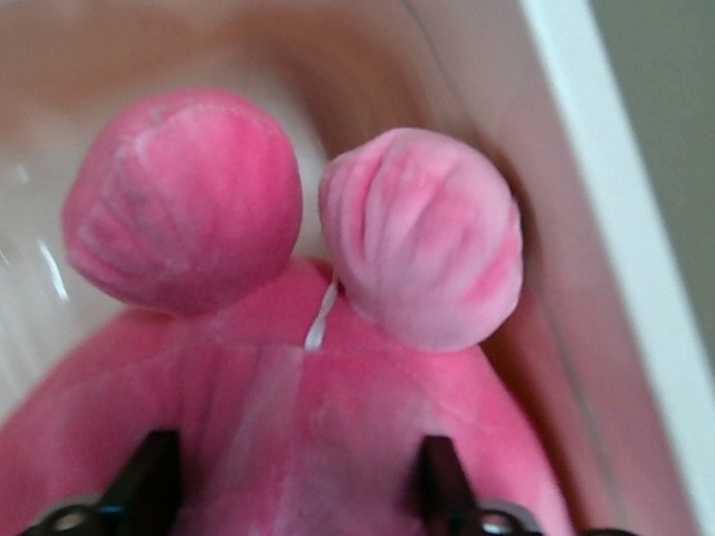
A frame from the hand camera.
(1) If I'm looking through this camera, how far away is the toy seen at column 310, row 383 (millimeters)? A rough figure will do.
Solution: The toy seen at column 310, row 383 sits 155 millimeters from the camera.
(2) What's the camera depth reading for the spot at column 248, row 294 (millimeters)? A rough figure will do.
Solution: Measured from the camera, the spot at column 248, row 294 is 164 millimeters away.
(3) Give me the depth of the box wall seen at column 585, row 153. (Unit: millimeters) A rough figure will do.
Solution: The photo places the box wall seen at column 585, row 153 at a depth of 122 millimeters.
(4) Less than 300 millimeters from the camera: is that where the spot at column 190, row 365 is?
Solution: yes
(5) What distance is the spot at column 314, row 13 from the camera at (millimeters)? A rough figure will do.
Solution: The distance from the camera to the spot at column 314, row 13 is 206 millimeters.
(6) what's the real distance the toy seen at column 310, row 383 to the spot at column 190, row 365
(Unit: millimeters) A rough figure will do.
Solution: distance from the toy seen at column 310, row 383 to the spot at column 190, row 365 is roughly 33 millimeters
